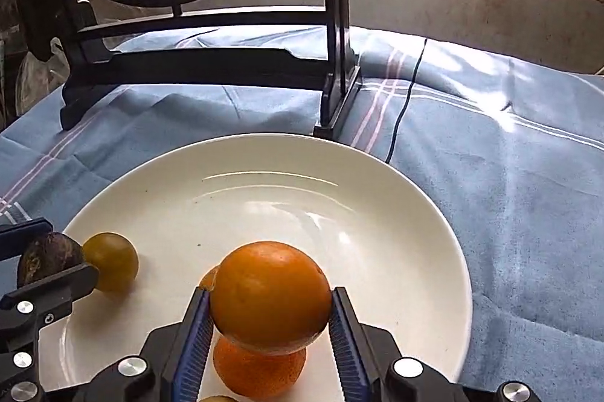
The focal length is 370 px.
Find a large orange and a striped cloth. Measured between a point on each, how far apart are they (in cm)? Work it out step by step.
Large orange: at (270, 292), depth ~ 10.7 cm
Striped cloth: at (576, 204), depth ~ 23.2 cm
Gap in the image plane ~ 25.3 cm
Depth gap = 23.2 - 10.7 = 12.5 cm
Straight-line distance = sqrt(gap in the image plane**2 + depth gap**2) = sqrt(25.3**2 + 12.5**2) = 28.2 cm
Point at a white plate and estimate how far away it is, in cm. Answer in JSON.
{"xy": [197, 202], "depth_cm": 27.6}
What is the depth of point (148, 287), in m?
0.227
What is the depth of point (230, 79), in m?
0.375
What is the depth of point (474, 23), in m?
0.782
